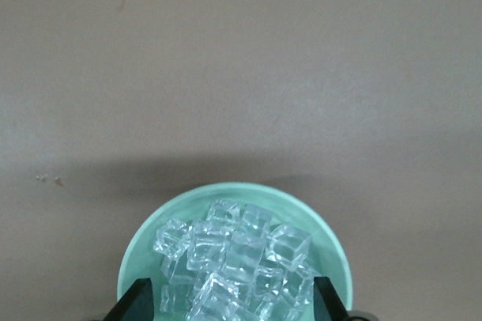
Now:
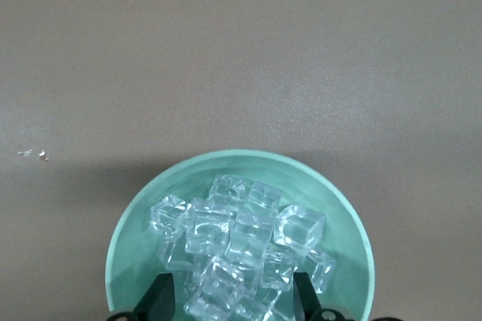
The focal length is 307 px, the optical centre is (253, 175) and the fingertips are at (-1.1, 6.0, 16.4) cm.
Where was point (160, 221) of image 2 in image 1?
[164, 242]
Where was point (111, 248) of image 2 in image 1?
[123, 267]
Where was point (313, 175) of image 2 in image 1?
[299, 206]
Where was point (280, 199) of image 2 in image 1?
[271, 220]
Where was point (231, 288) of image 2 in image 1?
[227, 302]
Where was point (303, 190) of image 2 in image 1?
[291, 213]
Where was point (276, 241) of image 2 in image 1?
[267, 257]
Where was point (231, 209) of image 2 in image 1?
[227, 229]
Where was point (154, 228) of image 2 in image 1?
[159, 248]
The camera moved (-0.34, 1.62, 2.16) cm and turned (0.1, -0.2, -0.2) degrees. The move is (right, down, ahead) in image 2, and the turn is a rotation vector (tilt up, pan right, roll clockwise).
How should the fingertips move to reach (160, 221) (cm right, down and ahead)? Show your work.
Same point in image 1: (164, 242)
Lens distortion: small
Without the rotation = (164, 242) rotated by (-0.1, 0.2, 0.2) degrees = (165, 242)
Disparity in y = 242 - 221 = 21 px
Pixels from centre = 242 - 175 = 67 px
Depth = (focal length · move down - pixels from centre · move ahead) / disparity = (307 · 1.62 - 67 · 2.16) / 21 = (497.34 - 144.72) / 21 = 352.62 / 21 = 16.8 cm
Right of the camera = (x - centre x) · depth / focal length = (160 - 253) · 16.8 / 307 = -5.1 cm
Down from the camera = (y - centre y) · depth / focal length = (221 - 175) · 16.8 / 307 = 2.5 cm
From the fingertips = (right, down, depth) - fingertips = (-5.1, 2.5, 16.8) - (-1.1, 6.0, 16.4) = (-4.0, -3.5, 0.4) cm
Would closing now pinch that exact spot? no
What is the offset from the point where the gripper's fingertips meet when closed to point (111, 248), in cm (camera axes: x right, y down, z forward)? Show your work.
Same point in image 1: (123, 267)
Lens distortion: small
Without the rotation = (123, 267) rotated by (-0.1, 0.2, 0.2) degrees = (124, 267)
Disparity in y = 267 - 248 = 19 px
Pixels from centre = 267 - 175 = 92 px
Depth = (focal length · move down - pixels from centre · move ahead) / disparity = (307 · 1.62 - 92 · 2.16) / 19 = (497.34 - 198.72) / 19 = 298.62 / 19 = 15.7 cm
Right of the camera = (x - centre x) · depth / focal length = (111 - 253) · 15.7 / 307 = -7.3 cm
Down from the camera = (y - centre y) · depth / focal length = (248 - 175) · 15.7 / 307 = 3.7 cm
From the fingertips = (right, down, depth) - fingertips = (-7.3, 3.7, 15.7) - (-1.1, 6.0, 16.4) = (-6.2, -2.3, -0.7) cm
Would closing now pinch that exact spot? no
